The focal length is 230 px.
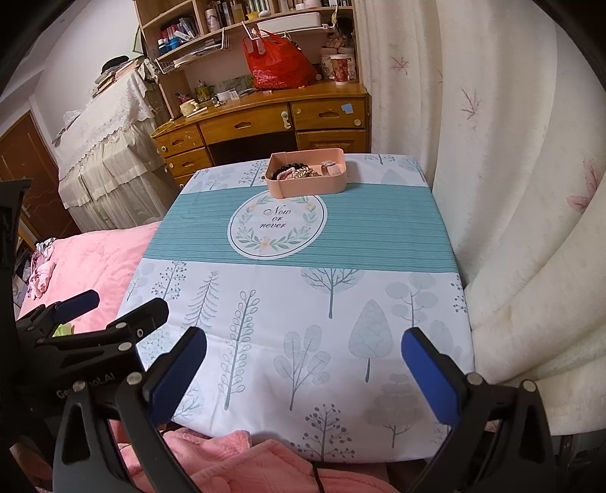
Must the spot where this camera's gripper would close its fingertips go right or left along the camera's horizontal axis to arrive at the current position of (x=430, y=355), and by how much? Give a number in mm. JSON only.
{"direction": "right", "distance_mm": 53}

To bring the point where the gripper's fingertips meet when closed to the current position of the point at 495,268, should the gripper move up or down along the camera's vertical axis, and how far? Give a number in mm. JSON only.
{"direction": "up", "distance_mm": 27}

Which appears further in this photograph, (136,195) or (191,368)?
(136,195)

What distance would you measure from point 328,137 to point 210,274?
0.882m

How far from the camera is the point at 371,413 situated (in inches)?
9.15

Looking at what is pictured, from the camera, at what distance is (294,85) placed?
0.923m

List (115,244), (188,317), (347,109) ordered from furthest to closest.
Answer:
(347,109)
(115,244)
(188,317)

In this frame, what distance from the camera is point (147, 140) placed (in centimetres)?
104.3

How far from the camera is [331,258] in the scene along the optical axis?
0.378 metres

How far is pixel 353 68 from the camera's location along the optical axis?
0.871 metres

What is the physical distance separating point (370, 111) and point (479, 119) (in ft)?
2.686

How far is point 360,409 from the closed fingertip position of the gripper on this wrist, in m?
0.195

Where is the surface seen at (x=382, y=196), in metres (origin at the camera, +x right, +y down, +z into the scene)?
(0.164, -0.136, 0.450)

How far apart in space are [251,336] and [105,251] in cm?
88.6

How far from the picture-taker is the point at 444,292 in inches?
12.15

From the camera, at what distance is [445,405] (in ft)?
0.208

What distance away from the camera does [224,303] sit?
1.171 ft

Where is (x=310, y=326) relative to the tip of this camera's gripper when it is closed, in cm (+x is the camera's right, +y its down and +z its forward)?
(0.7, 5.4, 18.7)

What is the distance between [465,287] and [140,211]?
72.42 inches

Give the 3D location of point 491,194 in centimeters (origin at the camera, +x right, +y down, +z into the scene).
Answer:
(24.8, -8.8, 22.2)

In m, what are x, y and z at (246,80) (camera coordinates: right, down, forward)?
(-0.380, -1.191, 1.146)

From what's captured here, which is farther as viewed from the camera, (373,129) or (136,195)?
(136,195)

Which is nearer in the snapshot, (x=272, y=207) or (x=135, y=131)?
(x=272, y=207)

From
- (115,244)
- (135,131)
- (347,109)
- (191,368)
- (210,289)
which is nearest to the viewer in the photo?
(191,368)

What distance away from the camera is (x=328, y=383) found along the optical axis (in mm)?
266

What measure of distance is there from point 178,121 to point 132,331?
4.535ft

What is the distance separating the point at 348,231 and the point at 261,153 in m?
1.108
